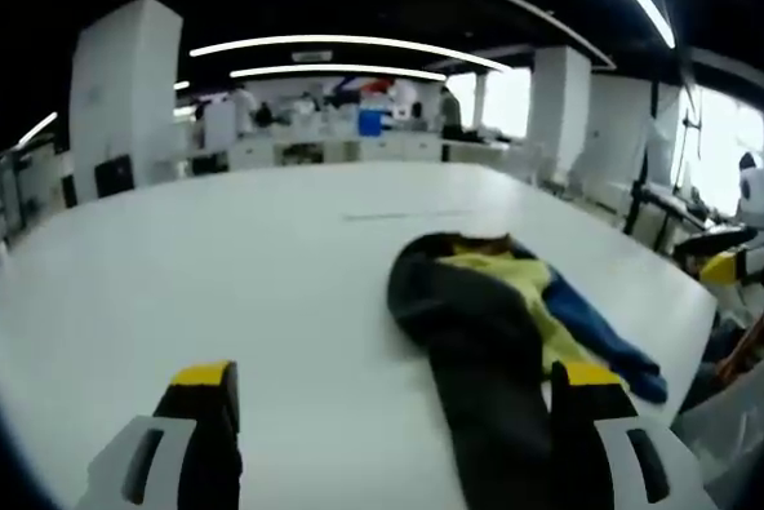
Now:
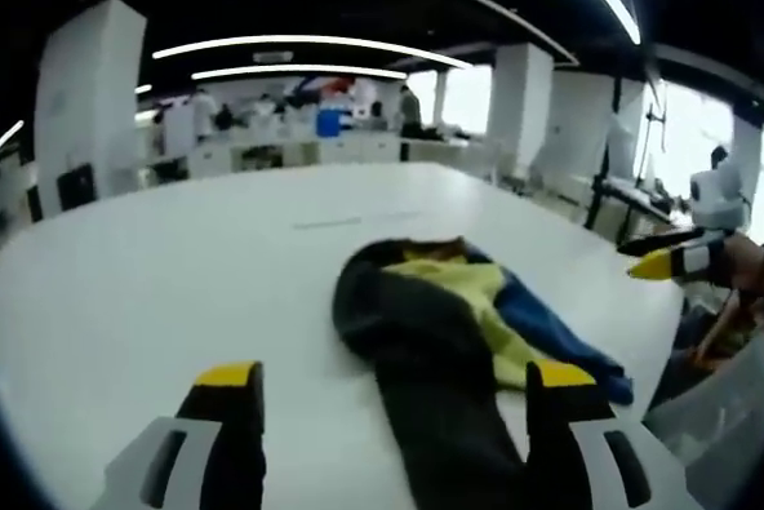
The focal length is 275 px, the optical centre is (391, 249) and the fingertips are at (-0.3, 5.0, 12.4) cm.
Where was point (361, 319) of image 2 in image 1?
[417, 304]
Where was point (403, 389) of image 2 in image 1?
[454, 374]
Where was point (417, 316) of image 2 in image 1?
[471, 303]
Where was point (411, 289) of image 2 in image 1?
[463, 279]
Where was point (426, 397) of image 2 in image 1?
[478, 381]
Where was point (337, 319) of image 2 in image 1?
[392, 304]
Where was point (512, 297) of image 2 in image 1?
[557, 293]
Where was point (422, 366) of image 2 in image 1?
[476, 351]
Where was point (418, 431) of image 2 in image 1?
[468, 415]
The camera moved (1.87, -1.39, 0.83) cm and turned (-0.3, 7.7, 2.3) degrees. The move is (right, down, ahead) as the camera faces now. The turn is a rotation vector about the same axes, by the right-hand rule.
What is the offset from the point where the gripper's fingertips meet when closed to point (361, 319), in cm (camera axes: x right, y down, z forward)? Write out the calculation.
Same point in image 1: (417, 304)
Lens distortion: small
Without the rotation = (417, 304) rotated by (0.3, -7.7, -2.3) degrees = (382, 302)
Shift in x = 382 - 361 = 21 px
Pixels from centre = 382 - 391 = -9 px
Depth = (focal length * move right - pixels from centre * move ahead) / shift = (275 * 1.87 - (-9) * 0.83) / 21 = (514.25 - (-7.47)) / 21 = 521.72 / 21 = 24.8 cm
Right of the camera = (x - centre x) * depth / focal length = (361 - 391) * 24.8 / 275 = -2.7 cm
Down from the camera = (y - centre y) * depth / focal length = (319 - 249) * 24.8 / 275 = 6.3 cm
Offset = (right, down, depth) - fingertips = (-2.7, 6.3, 24.8) - (-0.3, 5.0, 12.4) = (-2.4, 1.3, 12.4) cm
Between the fingers? no
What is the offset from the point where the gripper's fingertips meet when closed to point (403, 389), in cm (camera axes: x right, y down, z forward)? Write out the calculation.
Same point in image 1: (454, 374)
Lens distortion: too large to triangulate
Estimated depth ≈ 19.4 cm
Right of the camera ≈ 0.9 cm
Down from the camera ≈ 10.8 cm
Offset = (right, down, depth) - fingertips = (0.9, 10.8, 19.4) - (-0.3, 5.0, 12.4) = (1.2, 5.8, 7.0) cm
Between the fingers? no
